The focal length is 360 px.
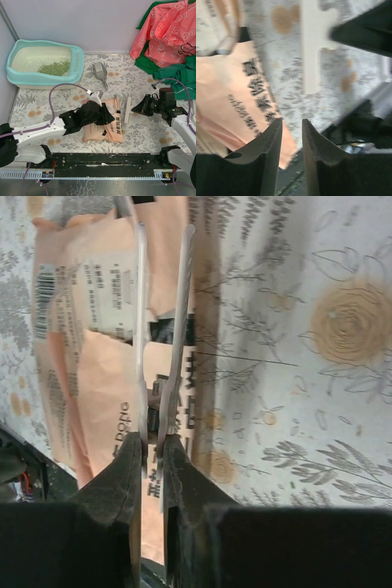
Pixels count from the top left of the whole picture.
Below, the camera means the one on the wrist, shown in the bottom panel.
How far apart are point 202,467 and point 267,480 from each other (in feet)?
0.193

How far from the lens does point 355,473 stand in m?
0.216

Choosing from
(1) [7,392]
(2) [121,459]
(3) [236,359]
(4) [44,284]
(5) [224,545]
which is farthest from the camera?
(1) [7,392]

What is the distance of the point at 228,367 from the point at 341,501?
111 mm

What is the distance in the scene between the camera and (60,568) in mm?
29

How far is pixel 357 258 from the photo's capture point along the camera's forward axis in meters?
0.192

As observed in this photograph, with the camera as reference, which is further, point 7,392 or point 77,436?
point 7,392

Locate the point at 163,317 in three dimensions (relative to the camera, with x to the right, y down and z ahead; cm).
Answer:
(-2.1, -4.9, 23.1)

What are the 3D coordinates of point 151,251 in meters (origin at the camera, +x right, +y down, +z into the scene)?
(-0.027, -0.085, 0.214)

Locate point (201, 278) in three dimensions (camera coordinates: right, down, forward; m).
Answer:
(0.003, -0.081, 0.257)

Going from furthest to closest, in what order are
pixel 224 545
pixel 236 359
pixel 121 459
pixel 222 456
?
pixel 222 456, pixel 236 359, pixel 121 459, pixel 224 545

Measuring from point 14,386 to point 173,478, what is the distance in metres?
0.513

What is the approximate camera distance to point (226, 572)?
0.030 meters

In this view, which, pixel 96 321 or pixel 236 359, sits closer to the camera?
pixel 236 359

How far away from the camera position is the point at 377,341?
7.64 inches

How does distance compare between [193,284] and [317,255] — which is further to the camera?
[193,284]

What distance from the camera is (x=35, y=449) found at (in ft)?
1.698

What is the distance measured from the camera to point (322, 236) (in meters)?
0.200

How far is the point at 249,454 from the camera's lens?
0.262 m

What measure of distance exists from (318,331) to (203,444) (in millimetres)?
126

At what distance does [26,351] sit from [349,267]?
419mm

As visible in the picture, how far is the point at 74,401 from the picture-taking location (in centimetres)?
29.0

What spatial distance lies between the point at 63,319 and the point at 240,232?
159 millimetres
